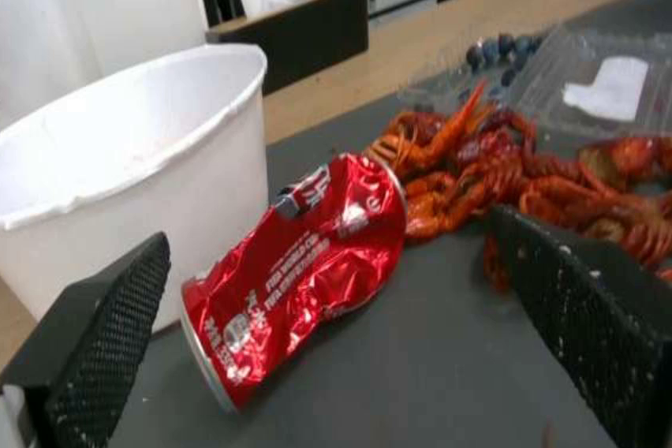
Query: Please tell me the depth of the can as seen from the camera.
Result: 0.192 m
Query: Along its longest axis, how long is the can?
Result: 0.128 m
